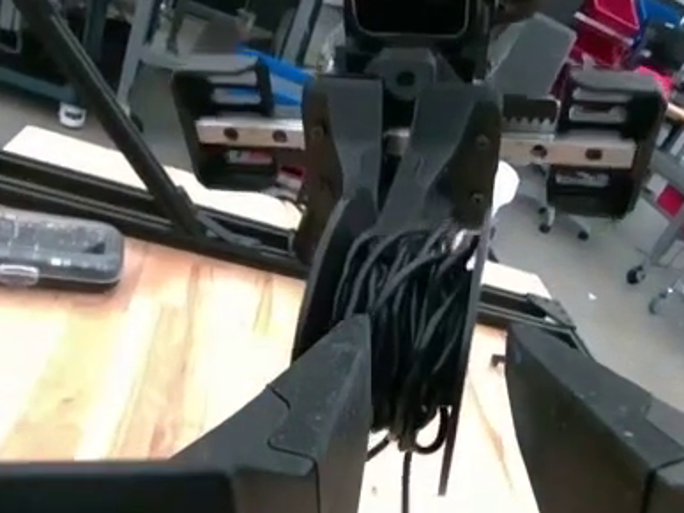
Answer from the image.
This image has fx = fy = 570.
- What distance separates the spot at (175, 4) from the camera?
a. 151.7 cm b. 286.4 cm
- b
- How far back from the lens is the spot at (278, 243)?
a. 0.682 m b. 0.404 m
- a
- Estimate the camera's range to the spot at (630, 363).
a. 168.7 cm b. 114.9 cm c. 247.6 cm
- c
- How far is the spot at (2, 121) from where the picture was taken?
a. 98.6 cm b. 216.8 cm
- b
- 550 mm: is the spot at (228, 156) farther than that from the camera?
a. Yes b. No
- b
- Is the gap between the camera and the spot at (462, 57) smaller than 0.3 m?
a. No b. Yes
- b
